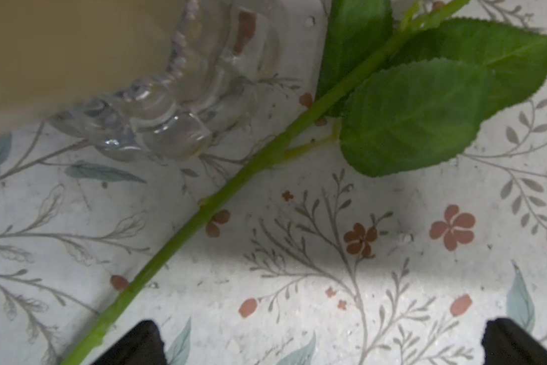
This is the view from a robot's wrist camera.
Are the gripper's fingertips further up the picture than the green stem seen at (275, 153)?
No.
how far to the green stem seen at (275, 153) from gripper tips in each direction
The gripper-frame move from the fingertips to the green stem seen at (275, 153) is 1.6 centimetres to the left, 3.0 centimetres up and 4.7 centimetres forward.
